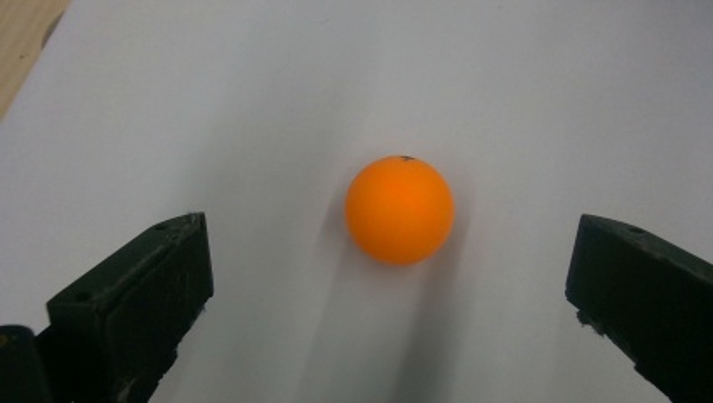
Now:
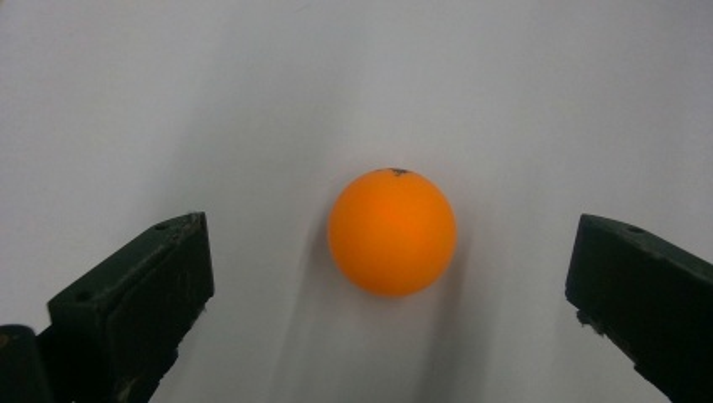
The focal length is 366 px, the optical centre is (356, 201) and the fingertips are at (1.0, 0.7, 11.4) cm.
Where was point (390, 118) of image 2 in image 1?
[401, 115]
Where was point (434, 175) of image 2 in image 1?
[438, 163]
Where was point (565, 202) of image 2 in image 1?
[563, 194]
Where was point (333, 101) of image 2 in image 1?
[350, 100]
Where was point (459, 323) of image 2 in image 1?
[455, 296]
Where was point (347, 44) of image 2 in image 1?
[363, 51]
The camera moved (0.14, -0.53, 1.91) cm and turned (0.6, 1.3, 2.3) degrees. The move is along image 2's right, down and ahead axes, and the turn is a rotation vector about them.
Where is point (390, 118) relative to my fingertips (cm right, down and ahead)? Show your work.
Match in image 1: (401, 115)
Lens distortion: small
With the camera's turn undone = (401, 115) rotated by (-0.6, -1.3, -2.3) degrees = (389, 118)
Disparity in x = 389 - 390 = -1 px, too small to triangulate
Depth by eye ~ 15.5 cm
Right of the camera = (x - centre x) * depth / focal length = (390 - 356) * 15.5 / 366 = 1.4 cm
Down from the camera = (y - centre y) * depth / focal length = (118 - 201) * 15.5 / 366 = -3.5 cm
Offset = (right, down, depth) - fingertips = (1.4, -3.5, 15.5) - (1.0, 0.7, 11.4) = (0.4, -4.2, 4.1) cm
Between the fingers? no
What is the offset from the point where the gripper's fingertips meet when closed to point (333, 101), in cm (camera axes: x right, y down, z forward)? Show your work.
Match in image 1: (350, 100)
Lens distortion: small
With the camera's turn undone = (350, 100) rotated by (-0.6, -1.3, -2.3) degrees = (338, 105)
Disparity in x = 338 - 333 = 5 px, too small to triangulate
Depth by eye ~ 16.0 cm
Right of the camera = (x - centre x) * depth / focal length = (333 - 356) * 16.0 / 366 = -1.0 cm
Down from the camera = (y - centre y) * depth / focal length = (101 - 201) * 16.0 / 366 = -4.4 cm
Offset = (right, down, depth) - fingertips = (-1.0, -4.4, 16.0) - (1.0, 0.7, 11.4) = (-2.0, -5.1, 4.6) cm
Between the fingers? no
